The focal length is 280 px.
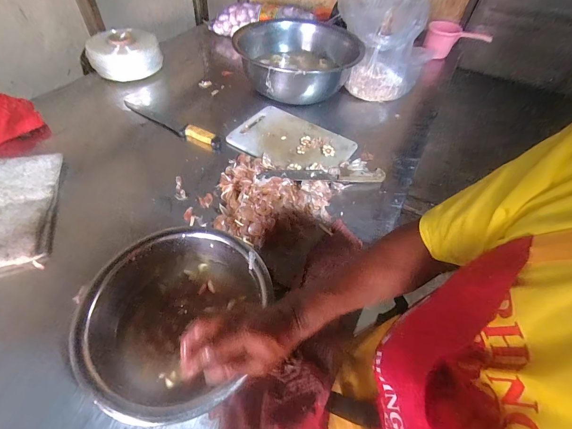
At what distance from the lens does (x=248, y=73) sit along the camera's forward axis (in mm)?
878

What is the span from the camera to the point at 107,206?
65.7cm

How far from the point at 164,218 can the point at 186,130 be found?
0.314 meters

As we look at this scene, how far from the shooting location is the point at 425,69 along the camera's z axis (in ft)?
3.959

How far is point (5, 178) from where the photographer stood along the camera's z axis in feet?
2.132

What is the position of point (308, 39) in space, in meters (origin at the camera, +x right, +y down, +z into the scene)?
(0.086, -0.692, 1.103)

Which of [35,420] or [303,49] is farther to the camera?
[303,49]

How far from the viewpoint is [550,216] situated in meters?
0.226

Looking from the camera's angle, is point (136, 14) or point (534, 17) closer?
point (136, 14)

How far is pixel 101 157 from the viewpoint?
2.497 feet

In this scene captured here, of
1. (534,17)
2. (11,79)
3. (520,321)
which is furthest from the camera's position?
(534,17)

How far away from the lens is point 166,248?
20.16 inches

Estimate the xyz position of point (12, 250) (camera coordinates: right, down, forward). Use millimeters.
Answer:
(-548, 73, 536)

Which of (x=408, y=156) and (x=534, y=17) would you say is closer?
(x=408, y=156)

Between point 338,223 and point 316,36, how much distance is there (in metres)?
0.799

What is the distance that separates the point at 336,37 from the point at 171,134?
2.306ft

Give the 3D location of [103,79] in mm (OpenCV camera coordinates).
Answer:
(-669, -492, 987)

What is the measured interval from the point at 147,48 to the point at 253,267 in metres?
0.973

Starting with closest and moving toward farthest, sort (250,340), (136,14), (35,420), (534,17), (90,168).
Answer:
(250,340) → (35,420) → (90,168) → (136,14) → (534,17)

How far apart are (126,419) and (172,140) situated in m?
0.716

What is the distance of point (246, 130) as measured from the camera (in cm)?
88.3

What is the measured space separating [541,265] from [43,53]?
1392mm

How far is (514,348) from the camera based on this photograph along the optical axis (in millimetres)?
216
